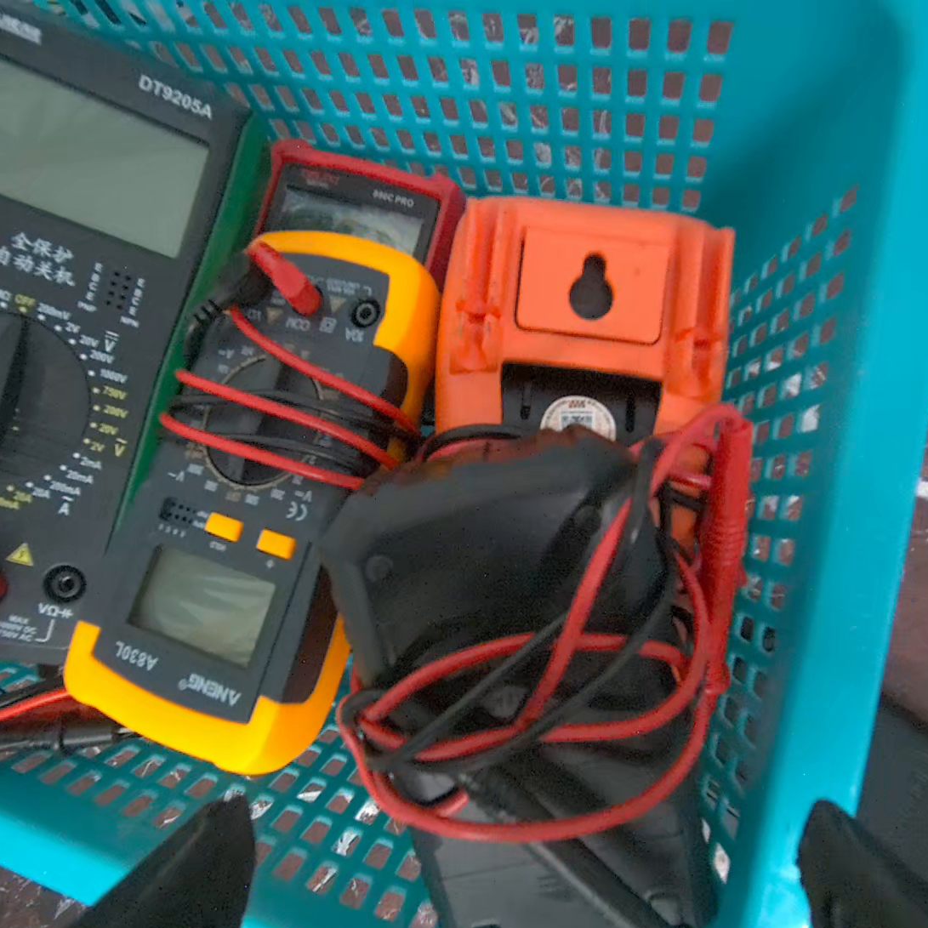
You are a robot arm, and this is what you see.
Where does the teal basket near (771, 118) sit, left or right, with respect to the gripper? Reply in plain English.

Should be right.

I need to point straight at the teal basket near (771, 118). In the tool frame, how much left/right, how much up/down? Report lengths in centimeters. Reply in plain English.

The sideways and vertical offset from the gripper's axis to the teal basket near (771, 118) is 7.3 cm right and 10.7 cm up.

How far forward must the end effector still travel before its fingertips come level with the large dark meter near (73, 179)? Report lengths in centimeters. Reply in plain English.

Still 12.3 cm.

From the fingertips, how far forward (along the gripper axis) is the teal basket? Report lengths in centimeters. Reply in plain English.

13.5 cm.

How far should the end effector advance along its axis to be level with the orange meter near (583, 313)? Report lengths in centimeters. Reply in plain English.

Still 10.0 cm.

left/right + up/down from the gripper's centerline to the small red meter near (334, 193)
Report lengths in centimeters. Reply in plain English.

Roughly 6.9 cm left and 8.9 cm up.

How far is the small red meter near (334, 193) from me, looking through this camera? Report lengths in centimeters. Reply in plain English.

Depth: 21.3 cm.

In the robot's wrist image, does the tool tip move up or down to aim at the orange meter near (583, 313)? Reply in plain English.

Shift up, then it points at the orange meter near (583, 313).

